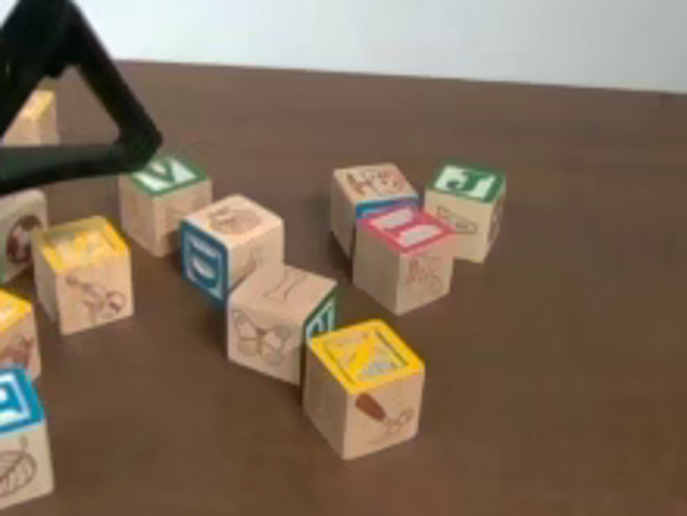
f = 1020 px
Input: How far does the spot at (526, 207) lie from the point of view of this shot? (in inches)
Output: That's 19.5 inches.
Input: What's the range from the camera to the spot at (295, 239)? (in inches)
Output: Approximately 18.0 inches.
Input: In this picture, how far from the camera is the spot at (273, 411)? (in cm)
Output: Depth: 36.2 centimetres.
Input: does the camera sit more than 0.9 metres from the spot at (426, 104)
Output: No.
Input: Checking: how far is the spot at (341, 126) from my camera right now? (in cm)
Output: It's about 55.7 centimetres away.
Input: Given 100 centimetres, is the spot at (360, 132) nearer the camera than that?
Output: Yes.
